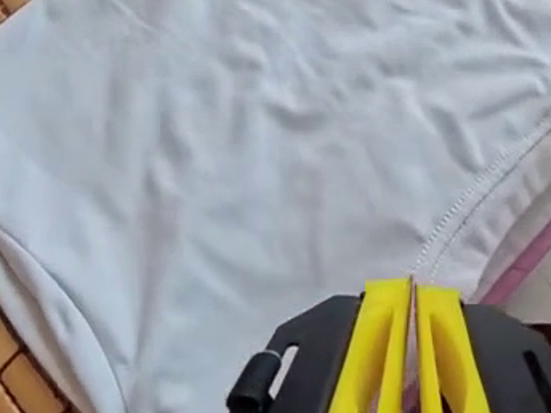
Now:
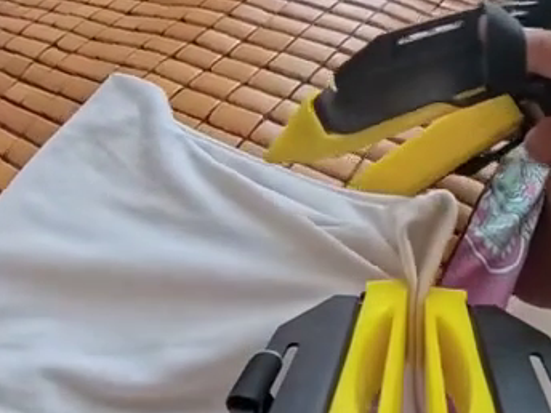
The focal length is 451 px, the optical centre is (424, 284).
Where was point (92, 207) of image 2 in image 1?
out of view
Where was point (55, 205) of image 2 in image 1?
out of view
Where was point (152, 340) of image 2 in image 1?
out of view
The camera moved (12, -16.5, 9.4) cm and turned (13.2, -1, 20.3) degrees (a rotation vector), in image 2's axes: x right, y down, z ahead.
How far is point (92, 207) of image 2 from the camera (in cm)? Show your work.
Same point in image 1: out of view, so can't triangulate
Estimated depth ≈ 23.1 cm
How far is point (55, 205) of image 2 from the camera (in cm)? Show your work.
Same point in image 1: out of view, so can't triangulate
Estimated depth ≈ 22.6 cm
